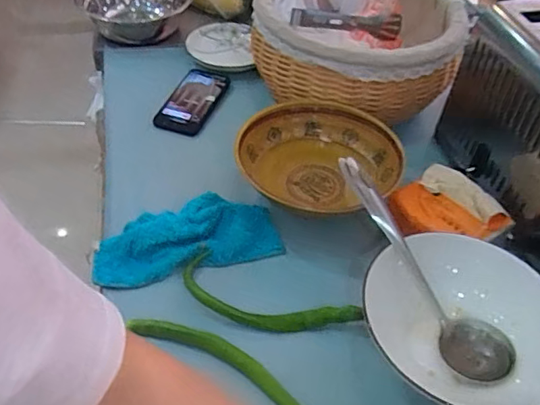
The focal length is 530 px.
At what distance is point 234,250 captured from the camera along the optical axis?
2.105ft

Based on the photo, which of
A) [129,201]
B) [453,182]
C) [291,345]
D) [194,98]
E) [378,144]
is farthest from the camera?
[129,201]

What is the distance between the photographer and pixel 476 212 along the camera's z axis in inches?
24.62

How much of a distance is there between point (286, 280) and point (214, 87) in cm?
39.5

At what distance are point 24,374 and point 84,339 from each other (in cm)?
4.1

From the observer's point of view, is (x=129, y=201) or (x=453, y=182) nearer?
(x=453, y=182)

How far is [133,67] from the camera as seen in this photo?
0.949m

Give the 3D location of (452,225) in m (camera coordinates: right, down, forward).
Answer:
(0.212, 0.026, 0.621)

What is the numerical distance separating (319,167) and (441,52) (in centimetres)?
23.0

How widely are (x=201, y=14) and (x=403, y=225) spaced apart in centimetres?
68.5

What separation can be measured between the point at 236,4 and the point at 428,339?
0.794 metres

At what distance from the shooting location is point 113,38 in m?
0.988

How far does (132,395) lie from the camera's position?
0.315 m

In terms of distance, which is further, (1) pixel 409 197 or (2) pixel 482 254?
(1) pixel 409 197

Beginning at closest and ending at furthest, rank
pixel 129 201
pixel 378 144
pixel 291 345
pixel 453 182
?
pixel 291 345 → pixel 453 182 → pixel 378 144 → pixel 129 201

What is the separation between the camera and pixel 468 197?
63.1 centimetres

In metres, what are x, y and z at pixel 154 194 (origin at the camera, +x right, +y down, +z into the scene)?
(-0.205, -0.015, 0.928)

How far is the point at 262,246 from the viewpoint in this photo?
0.653 meters

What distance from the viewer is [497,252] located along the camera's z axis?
1.878 ft

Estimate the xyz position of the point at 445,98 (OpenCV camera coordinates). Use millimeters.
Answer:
(270, -160, 822)

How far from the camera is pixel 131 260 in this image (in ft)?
2.022

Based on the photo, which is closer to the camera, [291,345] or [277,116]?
[291,345]

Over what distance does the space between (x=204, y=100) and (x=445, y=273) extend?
470 mm
